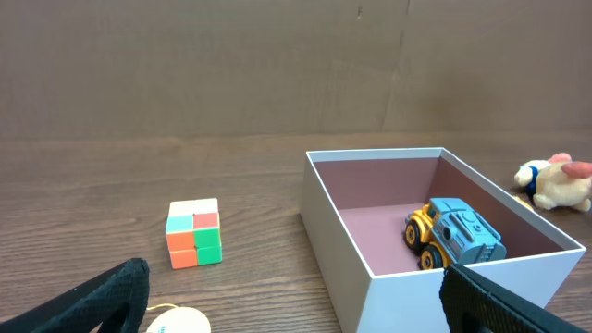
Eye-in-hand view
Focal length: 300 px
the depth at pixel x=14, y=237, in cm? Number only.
32.8
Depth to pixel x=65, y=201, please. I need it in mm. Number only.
389
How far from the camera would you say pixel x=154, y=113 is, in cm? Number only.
55.4
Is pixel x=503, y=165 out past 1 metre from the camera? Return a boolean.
false
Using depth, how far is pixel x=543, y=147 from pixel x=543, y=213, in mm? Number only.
318
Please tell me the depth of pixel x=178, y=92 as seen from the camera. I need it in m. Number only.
0.547
